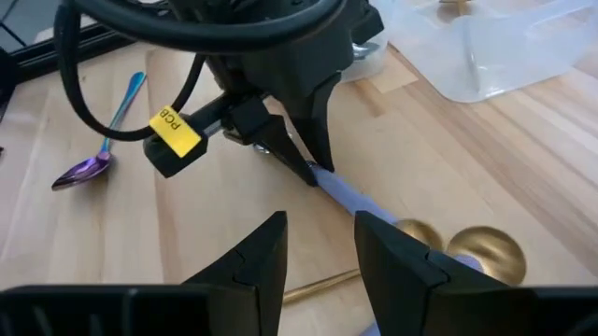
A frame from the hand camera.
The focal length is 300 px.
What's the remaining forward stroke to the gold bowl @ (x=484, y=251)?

0.057 m

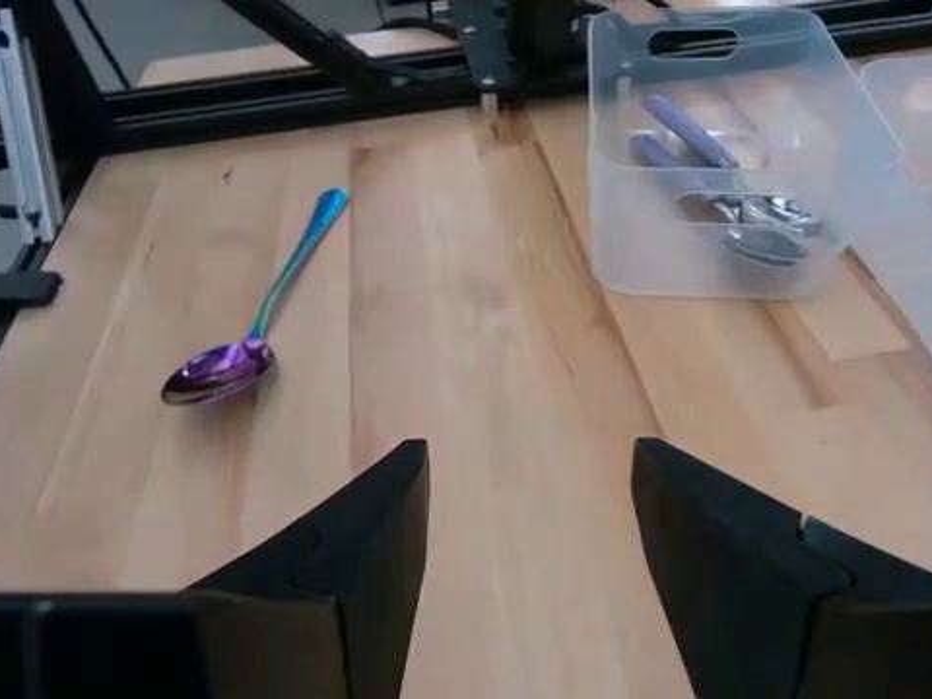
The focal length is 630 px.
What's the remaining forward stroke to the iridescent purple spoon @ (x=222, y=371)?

0.179 m

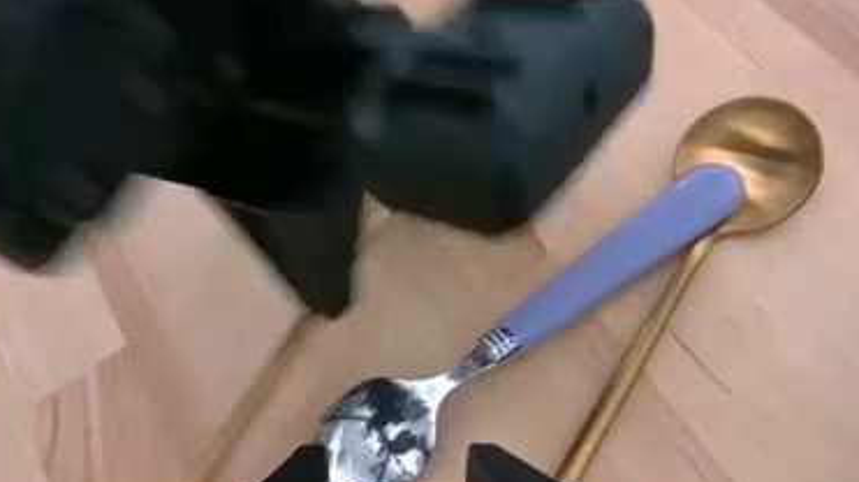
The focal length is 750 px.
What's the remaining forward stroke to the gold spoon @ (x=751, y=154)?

0.135 m

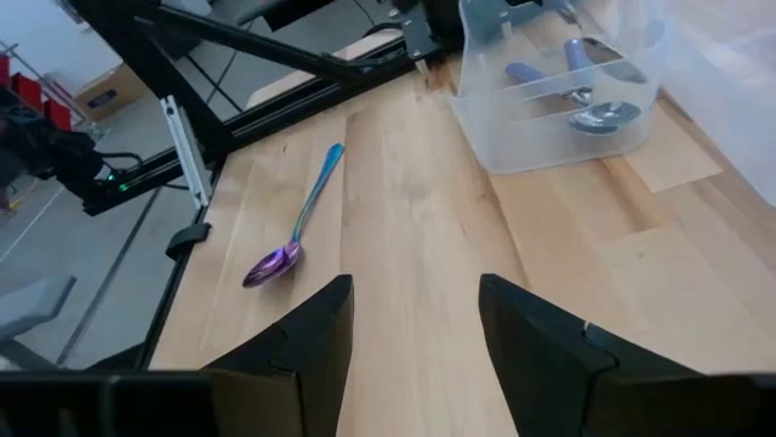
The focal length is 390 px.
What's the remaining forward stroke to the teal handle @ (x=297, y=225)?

0.268 m

